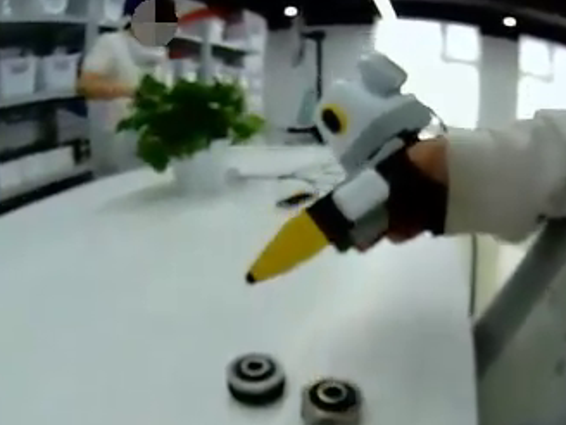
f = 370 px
Q: What distance is the surface at [530, 194] from the camera at?
A: 240mm
Q: Camera-wise, the surface at [31, 61] or the surface at [271, 56], which is closer?
A: the surface at [31, 61]
Q: What distance separates the surface at [47, 227] from the camera?
A: 722mm
Q: Judging from the image, how far is the surface at [202, 384] from the surface at [565, 170]?
A: 333mm
Q: Is the surface at [516, 391] more distant from the camera than 600mm? Answer yes or no.
A: no
